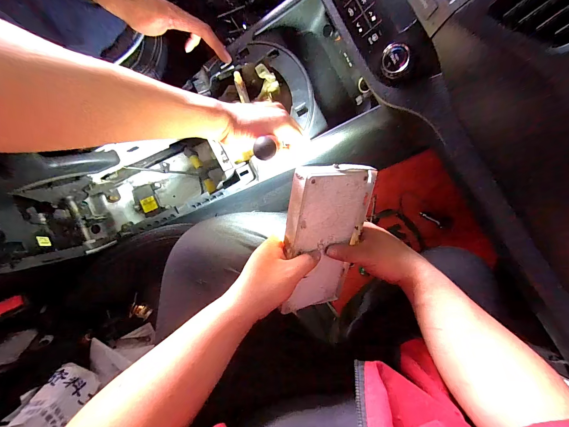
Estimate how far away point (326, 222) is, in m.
0.37
